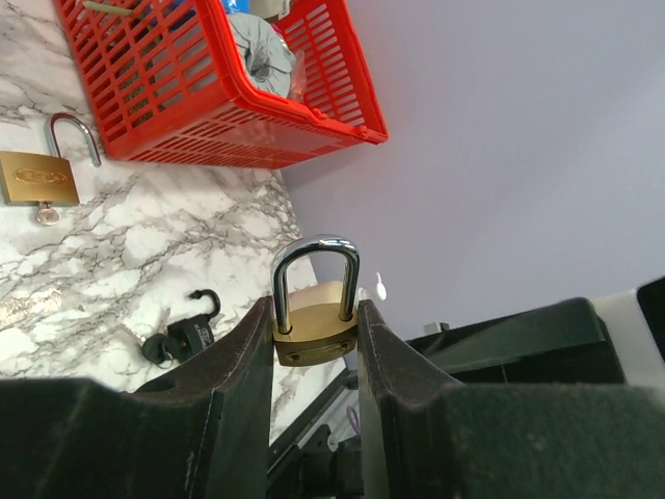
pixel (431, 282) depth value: 810 mm.
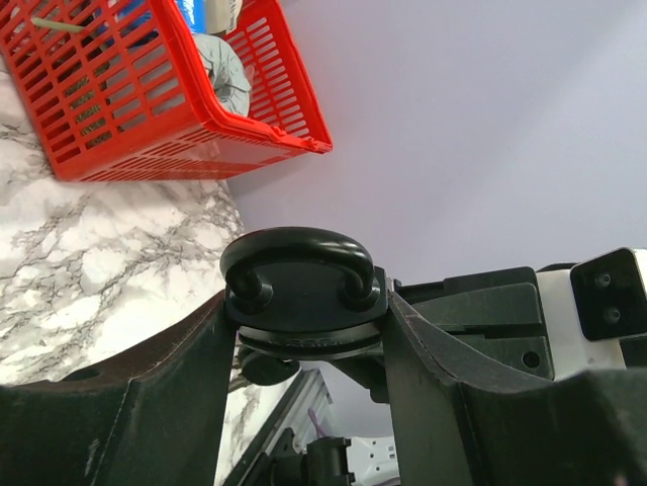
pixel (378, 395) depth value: 235 mm.
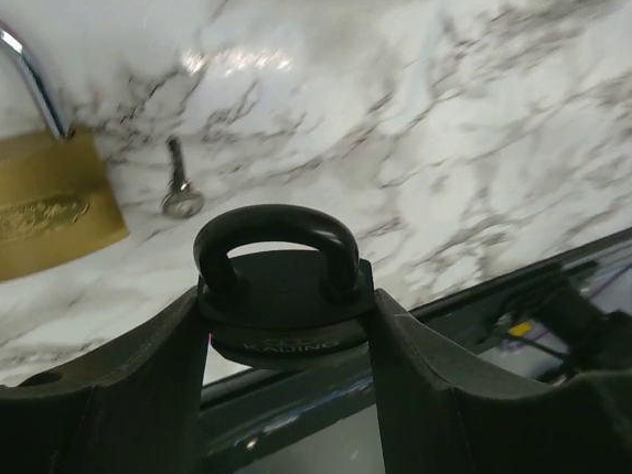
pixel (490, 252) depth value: 418 mm.
